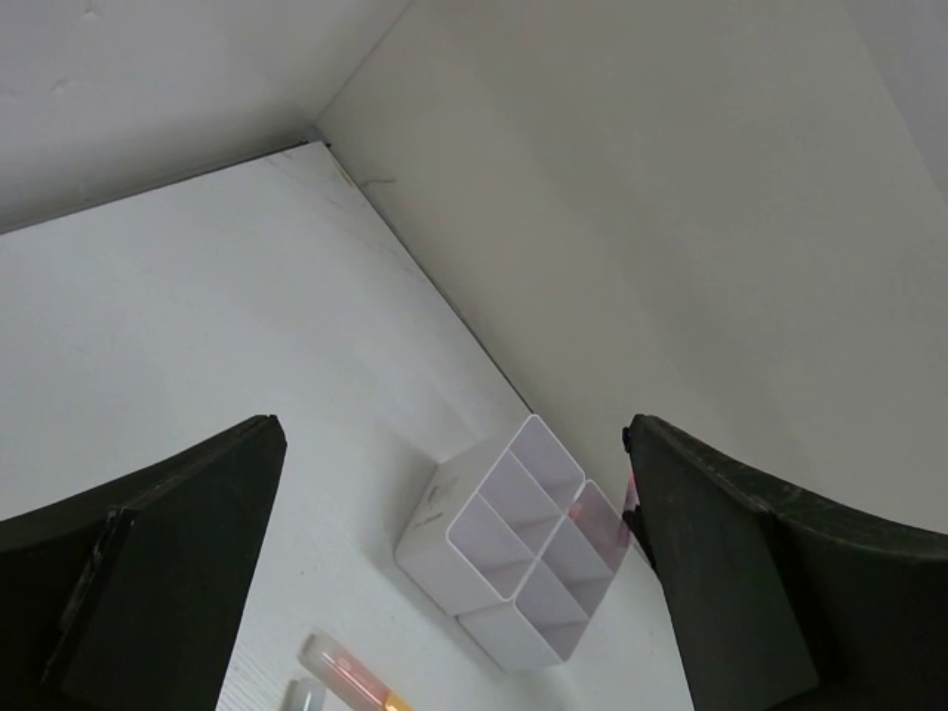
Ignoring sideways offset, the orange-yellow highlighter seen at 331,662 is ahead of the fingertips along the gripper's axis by 0.7 in.
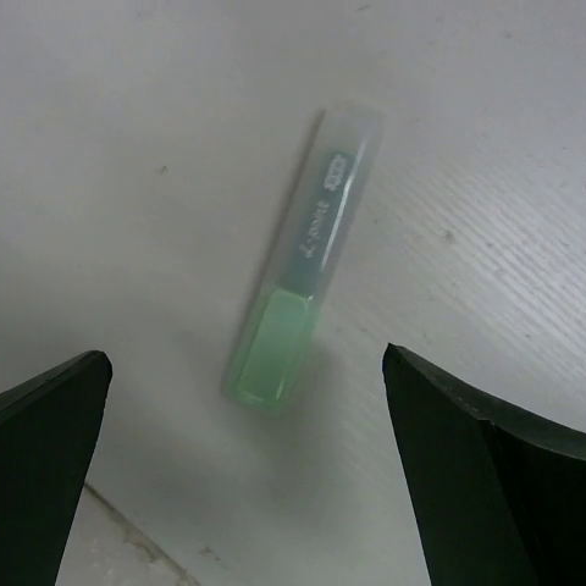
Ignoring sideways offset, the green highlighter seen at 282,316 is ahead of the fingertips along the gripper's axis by 1.2 in.
